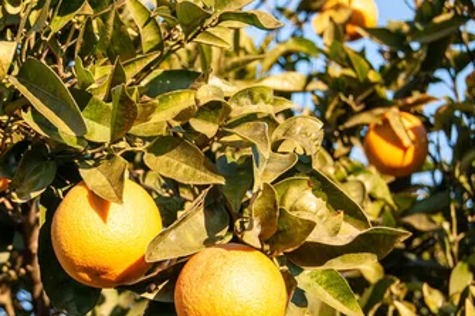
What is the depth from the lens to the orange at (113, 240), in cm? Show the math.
Edge pixels: (50, 230), (162, 230)
True size across the line of sight ≈ 17.7 cm
Size in pixels = 162 - 50 = 112 px
Focal length ≈ 960 px
Depth = focal length · true size / size in pixels = 960 · 17.7 / 112 = 151.7 cm
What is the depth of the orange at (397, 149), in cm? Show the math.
Edge pixels: (398, 111), (398, 177)
True size across the line of sight ≈ 18.6 cm
Size in pixels = 177 - 111 = 66 px
Depth = focal length · true size / size in pixels = 960 · 18.6 / 66 = 270.5 cm
